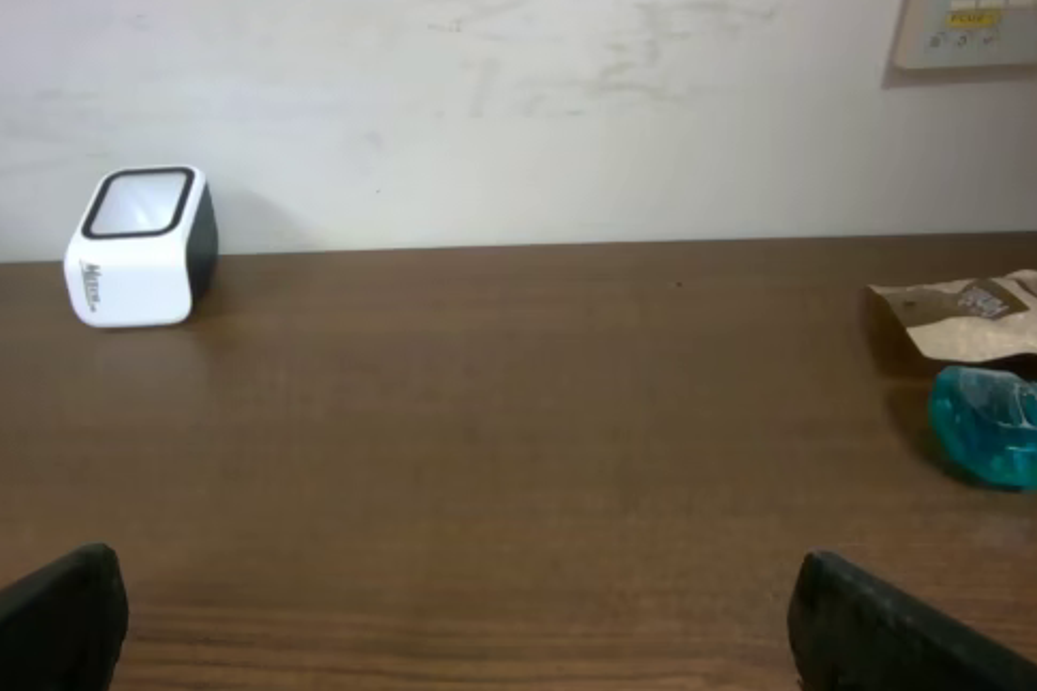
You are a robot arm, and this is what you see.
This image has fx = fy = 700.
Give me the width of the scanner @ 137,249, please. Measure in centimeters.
11.0cm or so.
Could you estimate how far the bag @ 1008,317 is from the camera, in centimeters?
Approximately 40.6cm.
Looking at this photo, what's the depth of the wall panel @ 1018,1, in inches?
I'd say 20.3in.
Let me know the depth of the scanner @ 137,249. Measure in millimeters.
Looks like 500mm.
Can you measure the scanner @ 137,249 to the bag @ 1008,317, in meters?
It's about 0.567m.
